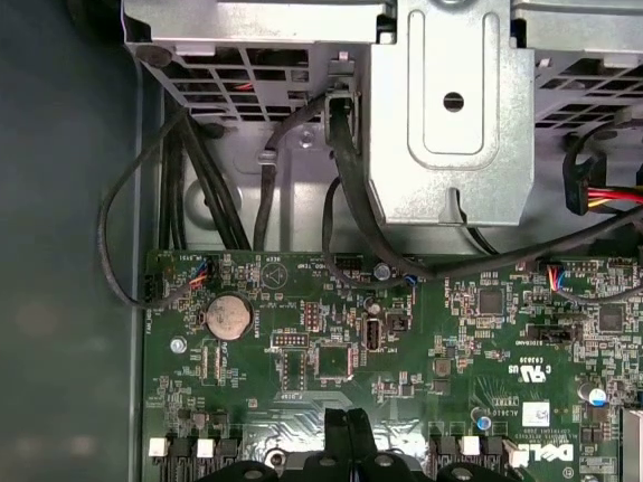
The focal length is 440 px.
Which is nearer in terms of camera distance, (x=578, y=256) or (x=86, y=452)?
(x=86, y=452)

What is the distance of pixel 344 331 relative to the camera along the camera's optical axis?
0.21 meters

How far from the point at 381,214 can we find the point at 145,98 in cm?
13.6

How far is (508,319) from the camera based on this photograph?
0.685 ft

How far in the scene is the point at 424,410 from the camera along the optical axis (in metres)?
0.21

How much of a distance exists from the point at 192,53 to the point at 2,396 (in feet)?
0.36

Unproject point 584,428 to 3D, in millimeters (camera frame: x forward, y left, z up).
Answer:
(207, -124, -89)

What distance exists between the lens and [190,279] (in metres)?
0.19

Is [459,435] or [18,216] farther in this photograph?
[459,435]

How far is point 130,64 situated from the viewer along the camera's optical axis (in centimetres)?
19.0

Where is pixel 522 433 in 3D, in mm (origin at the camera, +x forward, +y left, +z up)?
(208, -95, -91)

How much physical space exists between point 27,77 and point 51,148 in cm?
2.1

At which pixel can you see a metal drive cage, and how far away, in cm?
(444, 102), 12.8 cm

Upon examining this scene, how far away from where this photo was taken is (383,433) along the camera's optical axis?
206 millimetres

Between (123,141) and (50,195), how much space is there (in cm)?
5.7

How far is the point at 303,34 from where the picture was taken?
0.425 feet

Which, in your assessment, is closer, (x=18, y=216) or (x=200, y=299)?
(x=18, y=216)

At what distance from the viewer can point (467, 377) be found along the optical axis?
208 mm
